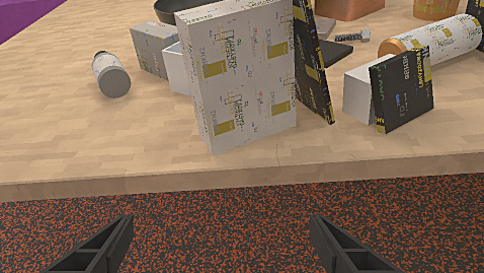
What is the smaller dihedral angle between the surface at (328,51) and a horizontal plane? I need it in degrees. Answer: 0
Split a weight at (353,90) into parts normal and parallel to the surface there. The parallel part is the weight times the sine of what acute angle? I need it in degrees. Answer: 90
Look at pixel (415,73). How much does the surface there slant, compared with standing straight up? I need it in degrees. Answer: 15
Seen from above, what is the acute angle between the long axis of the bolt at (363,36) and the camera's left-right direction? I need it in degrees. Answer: 2
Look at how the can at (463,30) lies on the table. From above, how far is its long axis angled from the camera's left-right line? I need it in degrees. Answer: 26
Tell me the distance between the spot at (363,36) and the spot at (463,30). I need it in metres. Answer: 0.141
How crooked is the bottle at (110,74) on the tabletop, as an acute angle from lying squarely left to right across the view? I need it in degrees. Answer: 63
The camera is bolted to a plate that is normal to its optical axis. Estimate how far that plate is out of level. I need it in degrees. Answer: 55
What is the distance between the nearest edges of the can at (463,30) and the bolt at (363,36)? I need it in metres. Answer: 0.078
